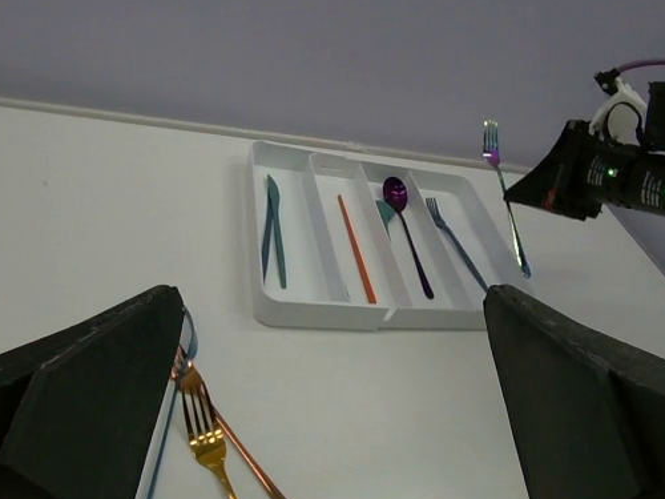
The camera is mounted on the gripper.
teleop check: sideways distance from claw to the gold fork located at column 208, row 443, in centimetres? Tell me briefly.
Probably 11.1 centimetres left.

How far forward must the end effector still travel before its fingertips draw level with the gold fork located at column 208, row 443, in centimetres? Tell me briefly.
5.4 centimetres or so.

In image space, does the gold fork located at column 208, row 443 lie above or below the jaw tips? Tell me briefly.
In the picture, the gold fork located at column 208, row 443 is below the jaw tips.

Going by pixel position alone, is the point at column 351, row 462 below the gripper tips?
Yes.

